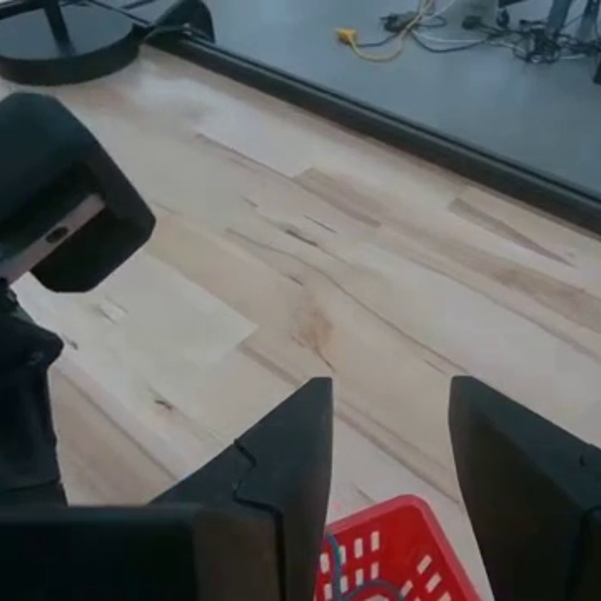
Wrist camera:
Work out how far the gripper fingertips are from the small red square plastic bin seen at (x=389, y=560). Report lengths in centimeters.
Estimated at 13.0 centimetres.
